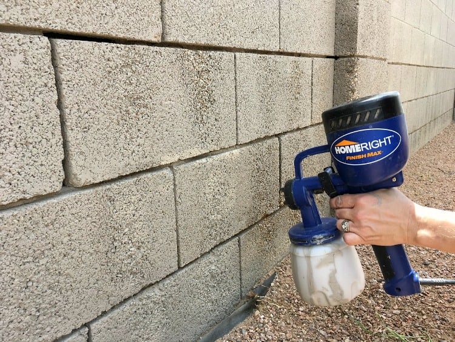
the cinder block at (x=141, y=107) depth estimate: 91.6 cm
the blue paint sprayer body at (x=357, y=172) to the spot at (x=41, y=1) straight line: 51.1 cm
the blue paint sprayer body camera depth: 93.0 cm
